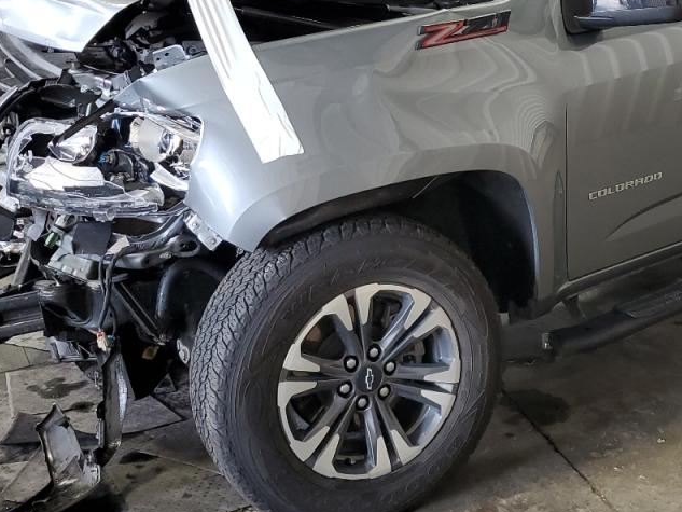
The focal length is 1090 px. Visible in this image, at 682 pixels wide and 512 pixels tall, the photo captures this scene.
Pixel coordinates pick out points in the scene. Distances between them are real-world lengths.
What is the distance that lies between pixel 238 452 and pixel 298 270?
44 cm

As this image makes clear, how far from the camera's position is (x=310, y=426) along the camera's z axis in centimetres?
272

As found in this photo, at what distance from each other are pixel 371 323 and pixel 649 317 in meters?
0.97

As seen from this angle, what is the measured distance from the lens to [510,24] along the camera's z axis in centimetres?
277

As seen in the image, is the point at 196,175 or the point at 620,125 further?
the point at 620,125

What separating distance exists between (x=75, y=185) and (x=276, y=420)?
2.39 ft

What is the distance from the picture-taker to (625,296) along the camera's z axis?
4359 mm

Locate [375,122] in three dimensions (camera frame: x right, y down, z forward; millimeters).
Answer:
(80, -313, 2548)

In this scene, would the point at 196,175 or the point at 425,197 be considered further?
the point at 425,197

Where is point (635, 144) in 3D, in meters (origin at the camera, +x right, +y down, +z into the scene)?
(0.84, -0.31, 3.02)

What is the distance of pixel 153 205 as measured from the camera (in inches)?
103

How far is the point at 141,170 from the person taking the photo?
2629 millimetres

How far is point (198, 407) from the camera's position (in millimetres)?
2629

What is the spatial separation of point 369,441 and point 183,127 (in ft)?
2.95

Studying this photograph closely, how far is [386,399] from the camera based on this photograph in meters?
2.77

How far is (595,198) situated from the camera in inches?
117

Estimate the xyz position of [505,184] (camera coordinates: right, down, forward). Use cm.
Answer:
(43, -19, 284)

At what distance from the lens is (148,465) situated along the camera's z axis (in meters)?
3.26

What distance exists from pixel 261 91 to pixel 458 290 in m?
0.72

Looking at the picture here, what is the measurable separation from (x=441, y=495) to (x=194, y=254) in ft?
3.13
